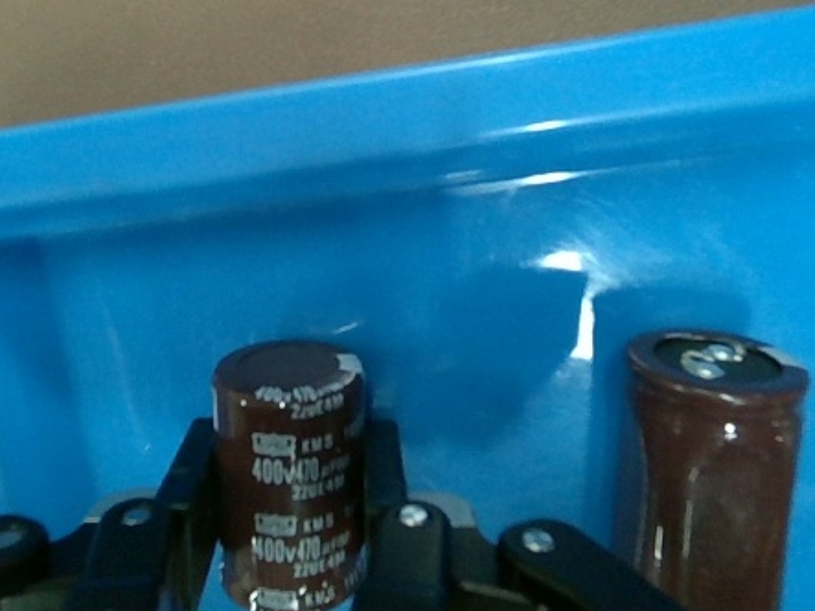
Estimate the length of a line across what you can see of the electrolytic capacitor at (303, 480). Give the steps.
Real span ≈ 2.8 cm
Opposite edges: (219, 480), (363, 480)
Span in the image = 363 - 219 = 144 px
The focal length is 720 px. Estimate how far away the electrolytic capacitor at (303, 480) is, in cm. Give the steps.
Distance from the camera = focal length * real span / span in the image = 720 * 2.8 / 144 = 14.0 cm
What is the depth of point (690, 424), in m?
0.121
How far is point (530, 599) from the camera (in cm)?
10.3
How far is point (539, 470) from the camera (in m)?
0.154
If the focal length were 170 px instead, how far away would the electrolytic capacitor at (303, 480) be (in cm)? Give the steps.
Distance from the camera = focal length * real span / span in the image = 170 * 2.8 / 144 = 3.3 cm
